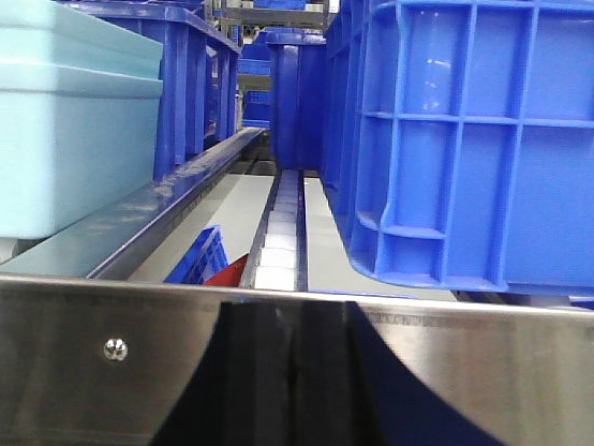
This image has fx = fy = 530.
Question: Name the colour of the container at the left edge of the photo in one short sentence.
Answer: It is a pale aqua colour.

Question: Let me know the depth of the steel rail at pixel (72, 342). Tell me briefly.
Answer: The estimated depth of the steel rail at pixel (72, 342) from the camera is 7.7 in.

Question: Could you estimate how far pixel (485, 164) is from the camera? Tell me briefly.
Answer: The range from the camera to pixel (485, 164) is 10.1 in.

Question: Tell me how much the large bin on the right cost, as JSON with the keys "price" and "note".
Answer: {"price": null, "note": "The price can't be told from the photo."}

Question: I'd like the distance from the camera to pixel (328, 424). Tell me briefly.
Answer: Pixel (328, 424) sits 3.1 in from the camera.

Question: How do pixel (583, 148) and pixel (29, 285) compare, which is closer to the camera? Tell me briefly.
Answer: Comparing pixel (583, 148) and pixel (29, 285), the smaller distance from the camera belongs to pixel (29, 285).

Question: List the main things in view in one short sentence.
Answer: There are several plastic bins, metal rails, a row of white rollers, a metal bar with a screw head, and a dark blurry shape at the bottom.

